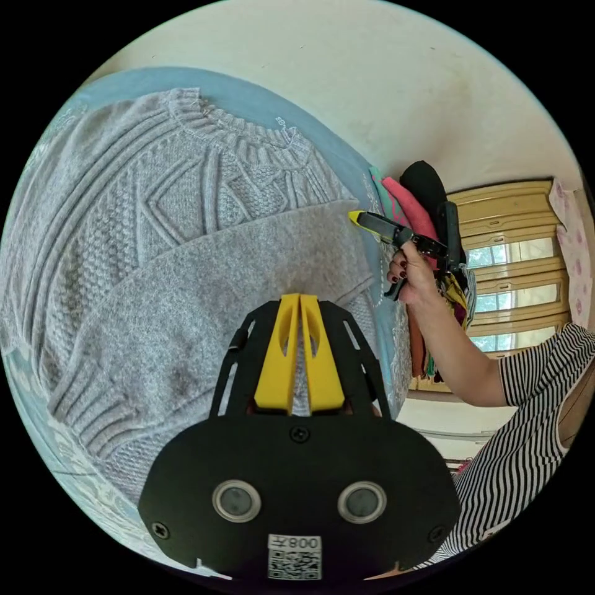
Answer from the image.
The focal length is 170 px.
Q: Looking at this photo, is the point at (245, 409) or the point at (276, 353) farther from where the picture was taken?
A: the point at (276, 353)
Q: How far is the point at (324, 372) located from the point at (260, 455)? Roughly is fine.
A: roughly 4 cm
Q: For my depth test, please say which of the point at (362, 452) and the point at (324, 372) is the farther object.
A: the point at (324, 372)
Q: Guess how far the point at (339, 390) is from the lens. Roughly is fine.
A: roughly 7 cm
